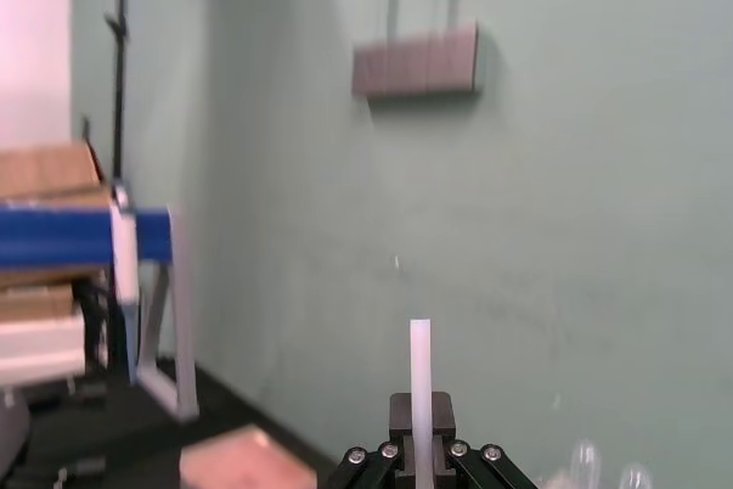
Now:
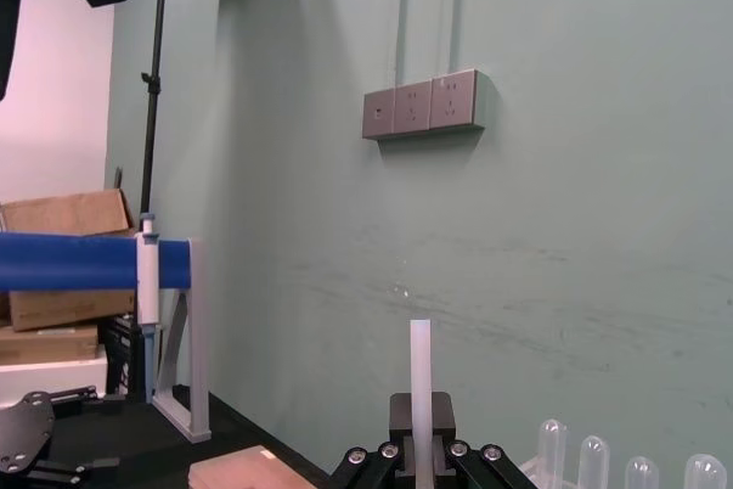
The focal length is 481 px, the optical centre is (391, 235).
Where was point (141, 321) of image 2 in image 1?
[120, 298]
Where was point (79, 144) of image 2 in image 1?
[40, 91]
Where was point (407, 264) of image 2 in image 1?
[399, 232]
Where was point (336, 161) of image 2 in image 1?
[322, 120]
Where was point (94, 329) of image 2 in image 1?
[68, 288]
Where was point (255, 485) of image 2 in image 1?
[251, 476]
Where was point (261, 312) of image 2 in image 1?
[245, 275]
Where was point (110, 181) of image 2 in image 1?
[75, 129]
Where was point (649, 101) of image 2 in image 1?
[667, 68]
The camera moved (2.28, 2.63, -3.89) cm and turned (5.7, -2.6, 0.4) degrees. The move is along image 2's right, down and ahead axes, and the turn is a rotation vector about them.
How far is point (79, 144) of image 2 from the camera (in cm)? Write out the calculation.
Match in image 1: (40, 91)
Lens distortion: small
Corrected for the turn = (40, 91) rotated by (-5.7, 2.6, -0.4) degrees = (79, 148)
Parallax in y = 148 - 144 = 4 px, too small to triangulate
Depth: about 240.8 cm
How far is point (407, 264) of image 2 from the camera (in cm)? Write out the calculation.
Match in image 1: (399, 232)
Lens distortion: small
Corrected for the turn = (399, 232) rotated by (-5.7, 2.6, -0.4) degrees = (421, 280)
Parallax in y = 280 - 264 = 16 px
Pixels from centre = 280 - 235 = 45 px
Depth = (focal length * move down - pixels from centre * move ahead) / parallax = (481 * 2.63 - 45 * (-3.89)) / 16 = (1265.03 - (-175.05)) / 16 = 1440.08 / 16 = 90.0 cm
